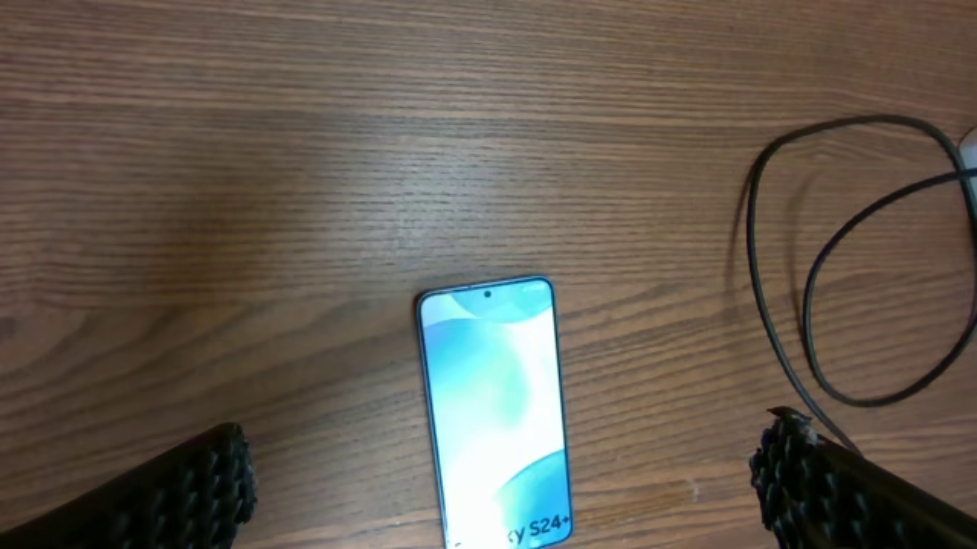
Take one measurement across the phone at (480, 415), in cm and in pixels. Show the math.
True size ≈ 7.4 cm
Endpoints: (431, 420), (562, 409)
Apparent size = sqrt((562 - 431)^2 + (420 - 409)^2) = 131 px
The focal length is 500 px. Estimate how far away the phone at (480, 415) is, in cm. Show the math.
Depth = focal length * true size / apparent size = 500 * 7.4 / 131 = 28.2 cm
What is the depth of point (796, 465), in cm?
7.8
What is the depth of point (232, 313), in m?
0.234
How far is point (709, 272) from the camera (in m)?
0.311
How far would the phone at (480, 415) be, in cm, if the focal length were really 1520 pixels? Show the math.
Depth = focal length * true size / apparent size = 1520 * 7.4 / 131 = 85.9 cm
